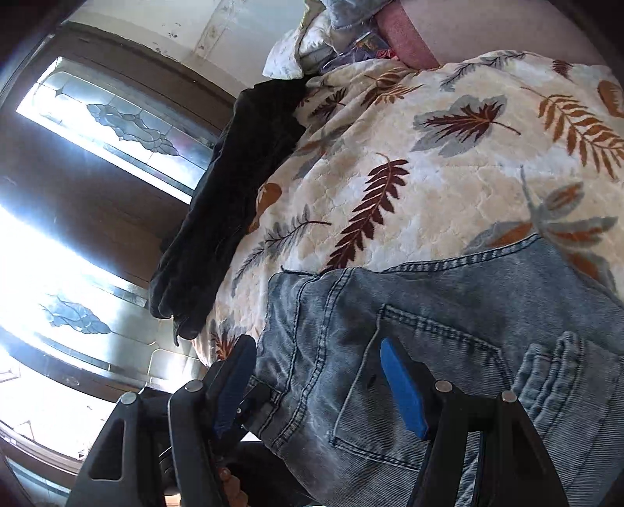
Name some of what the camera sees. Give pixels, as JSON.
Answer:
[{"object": "glazed door", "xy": [97, 164]}]

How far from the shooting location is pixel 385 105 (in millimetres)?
338

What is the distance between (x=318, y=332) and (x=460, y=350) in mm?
118

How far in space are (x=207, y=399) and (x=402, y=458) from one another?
0.461 feet

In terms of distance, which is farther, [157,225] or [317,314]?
[157,225]

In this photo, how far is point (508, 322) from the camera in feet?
0.408

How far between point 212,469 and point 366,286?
16.9cm

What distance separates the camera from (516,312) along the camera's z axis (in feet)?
0.401

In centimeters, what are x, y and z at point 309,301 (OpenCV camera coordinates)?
(-0.6, 2.4, 22.0)

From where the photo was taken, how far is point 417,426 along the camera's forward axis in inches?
2.53

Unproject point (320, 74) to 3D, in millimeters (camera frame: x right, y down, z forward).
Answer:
(12, -544, 481)

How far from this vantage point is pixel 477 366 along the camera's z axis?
126 millimetres

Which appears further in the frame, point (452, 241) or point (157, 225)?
point (157, 225)

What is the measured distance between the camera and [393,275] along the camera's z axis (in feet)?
0.608

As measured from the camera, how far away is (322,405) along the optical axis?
0.168 metres

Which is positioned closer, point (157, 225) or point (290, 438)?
point (290, 438)

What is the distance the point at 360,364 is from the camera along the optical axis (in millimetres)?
159

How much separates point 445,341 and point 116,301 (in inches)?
46.43
